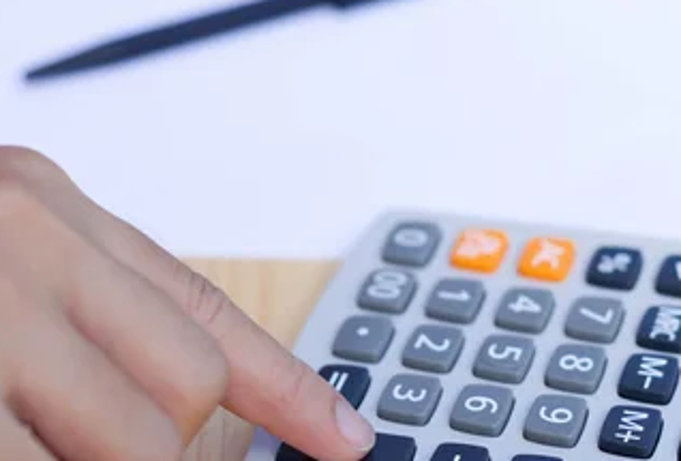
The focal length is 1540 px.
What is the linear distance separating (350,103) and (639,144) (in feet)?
0.33

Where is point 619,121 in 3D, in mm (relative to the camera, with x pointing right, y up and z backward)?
(96, 38, -527)

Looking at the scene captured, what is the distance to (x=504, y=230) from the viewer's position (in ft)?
1.48

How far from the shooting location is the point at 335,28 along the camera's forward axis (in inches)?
22.7

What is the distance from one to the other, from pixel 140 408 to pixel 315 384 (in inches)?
1.8

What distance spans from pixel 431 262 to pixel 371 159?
0.26ft

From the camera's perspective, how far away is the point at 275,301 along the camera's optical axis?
461 mm

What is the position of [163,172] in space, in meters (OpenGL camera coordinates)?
(-0.06, 0.02, -0.51)

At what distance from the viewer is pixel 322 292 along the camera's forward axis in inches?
17.8

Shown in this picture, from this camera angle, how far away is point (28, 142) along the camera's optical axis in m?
0.52

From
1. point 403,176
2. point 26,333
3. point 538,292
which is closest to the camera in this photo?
point 26,333

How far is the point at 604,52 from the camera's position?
56 centimetres

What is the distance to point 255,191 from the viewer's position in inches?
19.9

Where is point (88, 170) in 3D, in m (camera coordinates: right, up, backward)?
(-0.08, 0.02, -0.51)

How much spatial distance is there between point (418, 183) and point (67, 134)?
122mm

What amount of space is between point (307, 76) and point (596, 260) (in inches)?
6.2

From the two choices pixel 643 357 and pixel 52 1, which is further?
pixel 52 1

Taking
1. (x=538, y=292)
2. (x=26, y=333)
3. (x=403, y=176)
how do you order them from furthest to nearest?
(x=403, y=176) → (x=538, y=292) → (x=26, y=333)

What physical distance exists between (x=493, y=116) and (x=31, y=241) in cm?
21

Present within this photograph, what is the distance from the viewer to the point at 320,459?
382 mm

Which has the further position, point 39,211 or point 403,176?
point 403,176

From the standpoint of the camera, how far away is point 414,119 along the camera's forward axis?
53 centimetres

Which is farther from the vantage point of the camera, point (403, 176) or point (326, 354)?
point (403, 176)
